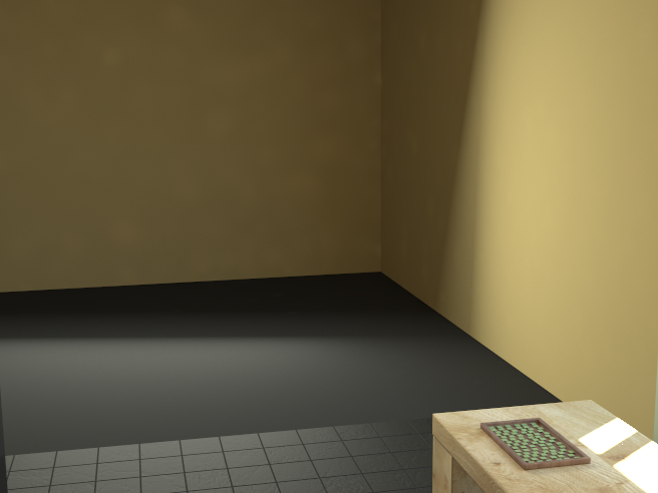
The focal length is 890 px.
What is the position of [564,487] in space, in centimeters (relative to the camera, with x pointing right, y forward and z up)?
(57, 216, -58)

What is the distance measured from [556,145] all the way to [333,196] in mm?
2824

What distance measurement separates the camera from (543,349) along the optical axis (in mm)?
4058

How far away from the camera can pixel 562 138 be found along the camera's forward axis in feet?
12.4

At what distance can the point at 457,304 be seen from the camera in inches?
201

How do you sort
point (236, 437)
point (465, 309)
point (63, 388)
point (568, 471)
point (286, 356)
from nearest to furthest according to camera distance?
point (568, 471), point (236, 437), point (63, 388), point (286, 356), point (465, 309)

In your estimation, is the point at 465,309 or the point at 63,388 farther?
the point at 465,309

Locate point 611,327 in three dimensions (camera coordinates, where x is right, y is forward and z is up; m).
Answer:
(1.09, 3.47, -0.31)

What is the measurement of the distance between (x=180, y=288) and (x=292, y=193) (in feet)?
3.45

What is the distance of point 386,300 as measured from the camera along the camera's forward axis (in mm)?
5782

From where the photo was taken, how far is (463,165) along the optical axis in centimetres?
491

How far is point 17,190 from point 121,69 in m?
1.09

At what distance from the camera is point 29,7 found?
5.83 m

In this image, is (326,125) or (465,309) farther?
(326,125)

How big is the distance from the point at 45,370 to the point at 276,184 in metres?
2.48

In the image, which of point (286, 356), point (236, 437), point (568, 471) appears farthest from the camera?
point (286, 356)

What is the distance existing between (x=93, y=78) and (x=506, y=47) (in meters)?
2.99

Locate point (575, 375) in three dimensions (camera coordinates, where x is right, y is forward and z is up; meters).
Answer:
(1.04, 3.77, -0.54)

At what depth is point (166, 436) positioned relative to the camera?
3542 mm

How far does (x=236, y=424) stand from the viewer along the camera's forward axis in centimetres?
366

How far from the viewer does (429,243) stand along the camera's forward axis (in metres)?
5.54

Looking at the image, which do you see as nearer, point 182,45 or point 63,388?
point 63,388

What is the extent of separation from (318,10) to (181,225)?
1.80 meters
